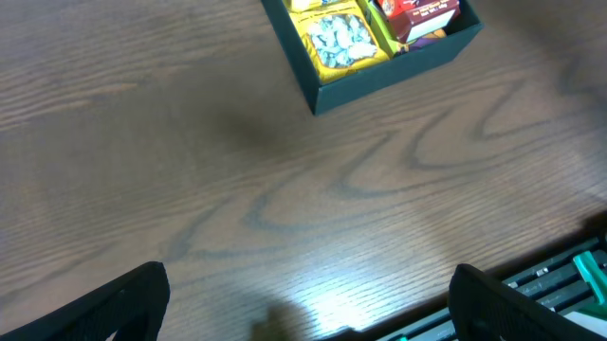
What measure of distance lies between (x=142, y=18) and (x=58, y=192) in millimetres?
248

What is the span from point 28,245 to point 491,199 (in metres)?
0.55

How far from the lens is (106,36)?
403 millimetres

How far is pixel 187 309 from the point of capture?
34.3 cm

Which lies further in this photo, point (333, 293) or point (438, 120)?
point (438, 120)

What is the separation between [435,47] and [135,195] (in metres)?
0.39

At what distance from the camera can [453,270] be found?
1.177ft

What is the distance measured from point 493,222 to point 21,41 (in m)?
0.64

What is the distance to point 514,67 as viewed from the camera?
1.343 ft

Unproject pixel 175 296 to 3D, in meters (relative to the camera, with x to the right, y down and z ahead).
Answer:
(-0.147, 0.141, 0.346)

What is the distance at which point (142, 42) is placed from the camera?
403mm

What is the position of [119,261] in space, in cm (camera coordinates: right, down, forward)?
(-21.4, 10.4, 35.1)

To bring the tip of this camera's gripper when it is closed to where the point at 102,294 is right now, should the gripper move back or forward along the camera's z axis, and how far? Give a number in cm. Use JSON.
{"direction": "back", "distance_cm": 2.5}

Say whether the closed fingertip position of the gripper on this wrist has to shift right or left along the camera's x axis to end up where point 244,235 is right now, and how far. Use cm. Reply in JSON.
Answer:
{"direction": "left", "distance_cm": 7.1}

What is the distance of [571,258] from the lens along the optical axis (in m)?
0.35

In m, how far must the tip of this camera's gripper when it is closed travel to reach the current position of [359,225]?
0.28

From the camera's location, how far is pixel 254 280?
0.35 meters

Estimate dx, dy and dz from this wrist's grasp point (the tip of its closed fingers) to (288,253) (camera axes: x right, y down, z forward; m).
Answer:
(-0.019, 0.061, 0.262)

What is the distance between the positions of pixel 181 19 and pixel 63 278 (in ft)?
1.15

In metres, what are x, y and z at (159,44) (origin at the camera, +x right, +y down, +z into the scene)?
(-0.193, -0.167, 0.403)

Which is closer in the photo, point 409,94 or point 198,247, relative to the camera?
point 198,247

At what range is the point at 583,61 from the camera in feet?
1.36

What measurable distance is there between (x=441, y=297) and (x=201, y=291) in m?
0.28

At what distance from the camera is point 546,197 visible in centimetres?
37.8

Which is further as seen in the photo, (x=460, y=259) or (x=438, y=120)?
(x=438, y=120)
